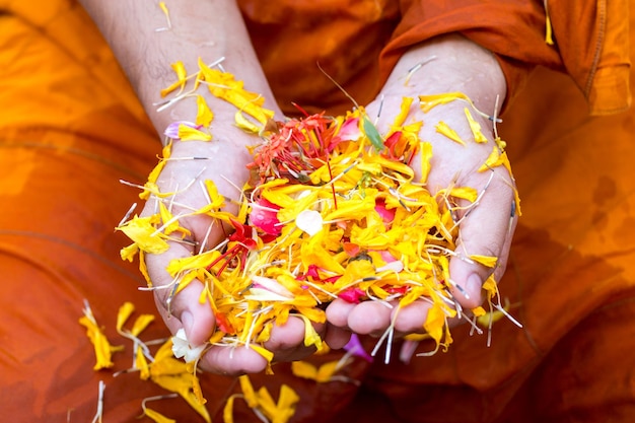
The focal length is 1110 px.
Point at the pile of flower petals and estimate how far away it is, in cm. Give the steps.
Position in the image: (324, 229)
Edge pixels: (126, 257), (476, 193)
Apparent size = √((476 − 126)² + (257 − 193)²) = 356 px
Real size ≈ 18.4 cm
Distance = focal length × real size ÷ apparent size = 1110 × 18.4 ÷ 356 = 57.4 cm
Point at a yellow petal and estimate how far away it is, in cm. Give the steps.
Position in the image: (440, 99)
Edge pixels: (419, 102), (469, 97)
Apparent size = √((469 − 419)² + (102 − 97)²) = 50 px
Real size ≈ 2.8 cm
Distance = focal length × real size ÷ apparent size = 1110 × 2.8 ÷ 50 = 62.2 cm
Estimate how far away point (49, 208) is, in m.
0.691
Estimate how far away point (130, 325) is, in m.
0.667
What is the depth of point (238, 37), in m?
0.693
